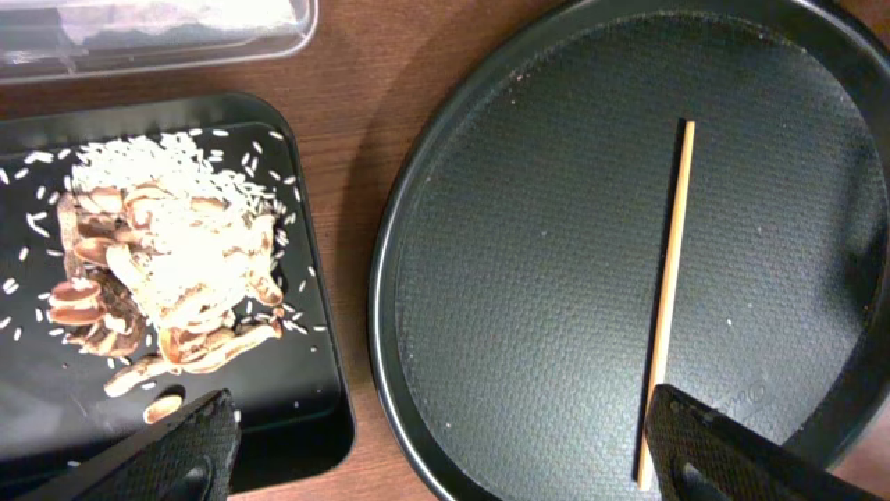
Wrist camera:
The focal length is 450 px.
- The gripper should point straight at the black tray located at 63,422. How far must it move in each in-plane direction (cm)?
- The offset is 20.3 cm to the left and 11.4 cm down.
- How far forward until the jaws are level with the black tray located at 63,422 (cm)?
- 10.2 cm.
